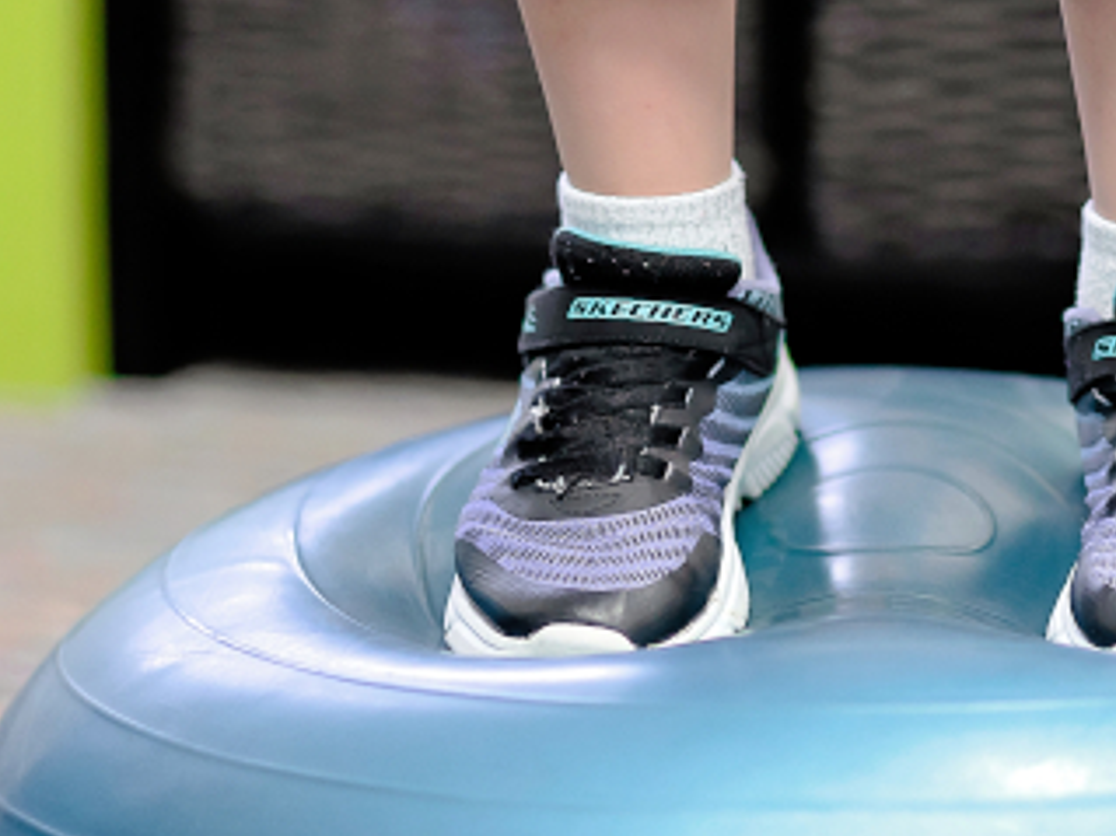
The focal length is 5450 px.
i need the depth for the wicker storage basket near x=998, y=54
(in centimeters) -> I'd say 281.2 cm.
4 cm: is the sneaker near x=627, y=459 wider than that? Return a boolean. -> true
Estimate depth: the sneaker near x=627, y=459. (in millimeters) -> It's roughly 1806 mm from the lens.
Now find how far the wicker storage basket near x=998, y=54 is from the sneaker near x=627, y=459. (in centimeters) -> It comes to 103.8 cm.
